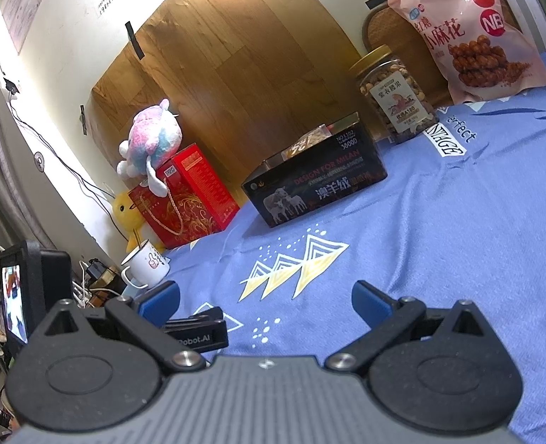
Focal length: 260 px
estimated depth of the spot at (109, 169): 76.1 cm
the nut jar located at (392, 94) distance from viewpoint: 32.5 cm
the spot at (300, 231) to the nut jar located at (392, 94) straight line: 24.4 cm
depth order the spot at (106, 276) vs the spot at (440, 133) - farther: the spot at (106, 276)
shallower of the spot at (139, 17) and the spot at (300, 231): the spot at (300, 231)
